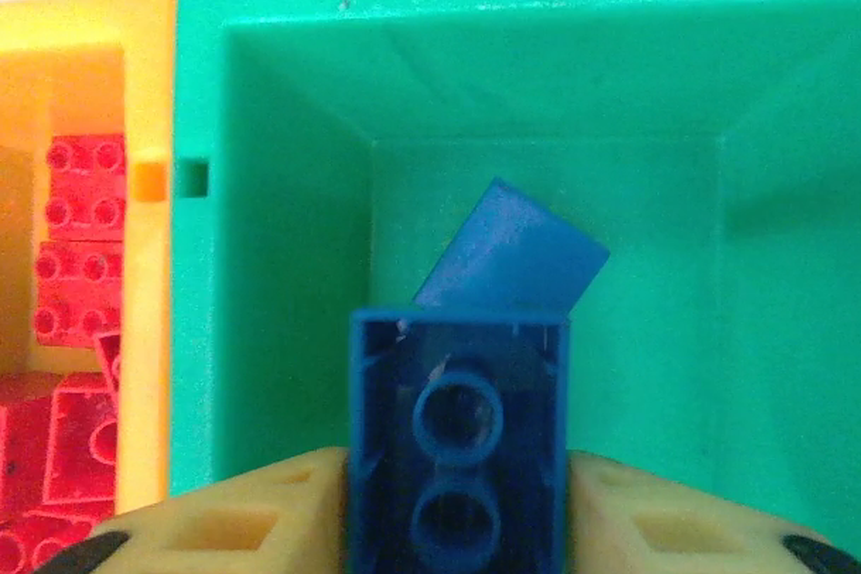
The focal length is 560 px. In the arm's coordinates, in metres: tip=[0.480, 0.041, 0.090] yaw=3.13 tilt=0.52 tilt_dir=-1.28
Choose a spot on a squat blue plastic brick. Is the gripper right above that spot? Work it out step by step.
Squat blue plastic brick: pixel (457, 475)
Where the gripper would land: (457, 475)
Error right in the image ≈ 0.001 m
Error up in the image ≈ 0.002 m
Image right, in the arm's axes = (cos(yaw), sin(yaw)) = (cos(3.13), sin(3.13)) = (-1.000, 0.012)
Image up, in the arm's axes = (-sin(yaw), cos(yaw)) = (-0.012, -1.000)
Move = error right * image right + error up * image up = 0.001 * (-1.000, 0.012) + 0.002 * (-0.012, -1.000) = (-0.001, -0.002) m
Target = tip + move = (0.480, 0.041) + (-0.001, -0.002) = (0.479, 0.039) m
Length of the move = sqrt((-0.001)^2 + (-0.002)^2) = 0.002 m
Lined up (within 0.02 m)? 0.002 < 0.02, so yes
